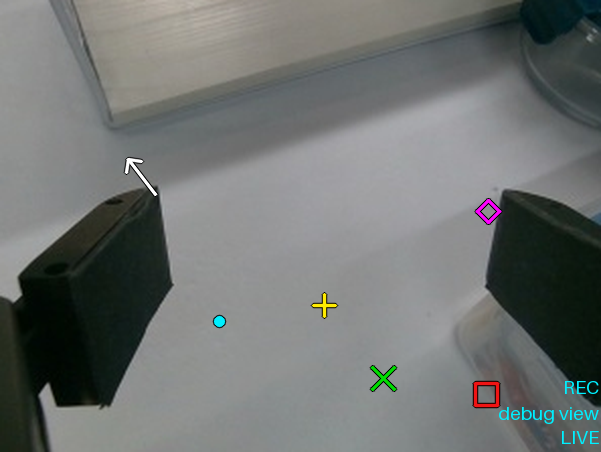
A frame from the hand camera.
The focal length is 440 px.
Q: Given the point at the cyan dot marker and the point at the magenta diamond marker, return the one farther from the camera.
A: the point at the magenta diamond marker
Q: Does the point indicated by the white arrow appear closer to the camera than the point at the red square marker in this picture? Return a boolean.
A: false
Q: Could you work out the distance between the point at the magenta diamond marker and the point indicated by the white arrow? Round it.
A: 19 centimetres
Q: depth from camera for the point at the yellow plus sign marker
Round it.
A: 20 centimetres
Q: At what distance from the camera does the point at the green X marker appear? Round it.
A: 19 centimetres
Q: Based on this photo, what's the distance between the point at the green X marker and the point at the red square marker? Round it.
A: 4 centimetres
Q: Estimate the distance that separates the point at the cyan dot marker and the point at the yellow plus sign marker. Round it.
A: 5 centimetres
